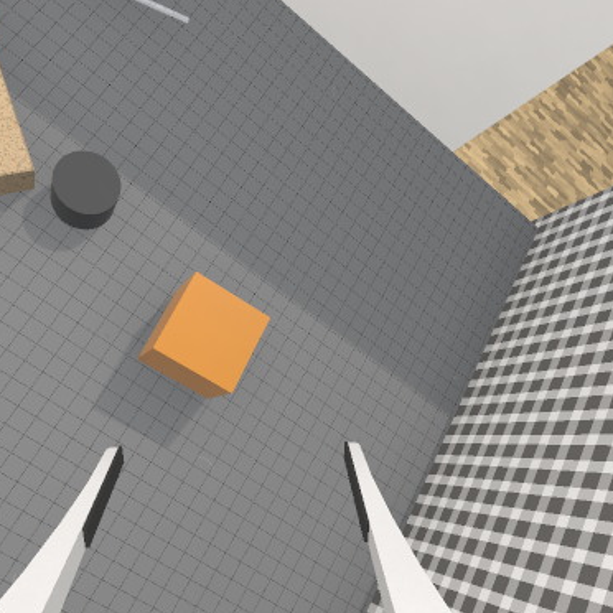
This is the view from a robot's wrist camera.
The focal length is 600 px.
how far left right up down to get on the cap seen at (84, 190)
7.4 cm to the left; 5.7 cm up

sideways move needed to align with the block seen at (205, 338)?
1.8 cm to the left

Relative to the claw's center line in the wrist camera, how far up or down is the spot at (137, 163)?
6.7 cm up

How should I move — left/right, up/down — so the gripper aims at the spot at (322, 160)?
4.4 cm to the right; 6.6 cm up

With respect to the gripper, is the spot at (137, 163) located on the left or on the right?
left

